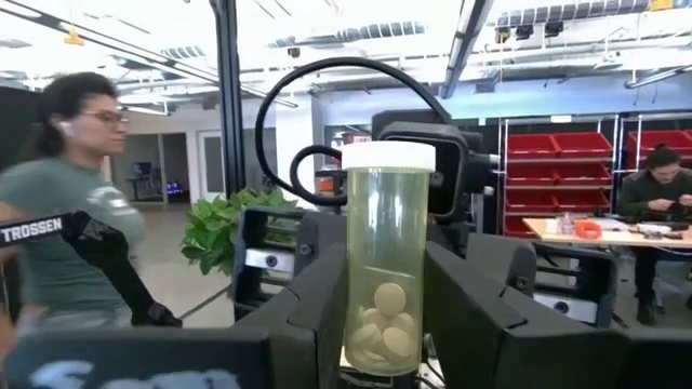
| the yellow-green medicine bottle at column 386, row 269 depth (from camera) | 9cm |
| Distance (the point at column 189, row 99, the point at column 547, row 120) | 470cm |
| the yellow-green medicine bottle at column 386, row 269 ↔ the point at column 451, row 81 distance | 486cm |
| the point at column 516, row 200 depth | 410cm |
| the point at column 646, row 22-the point at column 569, row 227 closer to camera | the point at column 569, row 227 |
| the point at column 547, row 120 compared to the point at column 189, row 99, nearer | the point at column 547, row 120 |
| the point at column 638, row 110 distance to camera | 408cm |
| the point at column 451, row 81 depth estimate | 451cm |
